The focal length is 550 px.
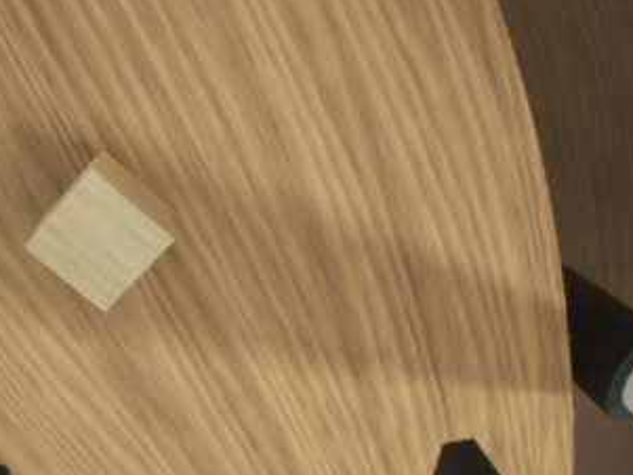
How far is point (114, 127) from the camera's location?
263 mm

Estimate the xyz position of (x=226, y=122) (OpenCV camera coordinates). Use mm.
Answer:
(-46, -60, 279)

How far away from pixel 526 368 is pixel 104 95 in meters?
0.350

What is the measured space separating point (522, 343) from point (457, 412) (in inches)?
2.77

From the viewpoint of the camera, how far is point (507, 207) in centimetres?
34.4

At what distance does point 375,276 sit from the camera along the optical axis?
0.333 meters

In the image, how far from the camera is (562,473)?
18.33 inches

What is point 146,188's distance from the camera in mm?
276

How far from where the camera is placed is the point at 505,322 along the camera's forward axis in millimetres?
375

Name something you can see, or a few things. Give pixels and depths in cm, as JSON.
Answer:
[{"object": "cube", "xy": [104, 232], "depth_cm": 23.1}]

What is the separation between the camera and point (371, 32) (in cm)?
28.4

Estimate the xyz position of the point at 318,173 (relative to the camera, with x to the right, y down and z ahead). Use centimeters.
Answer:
(0.2, -3.5, 30.2)

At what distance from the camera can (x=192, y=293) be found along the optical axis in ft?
1.000
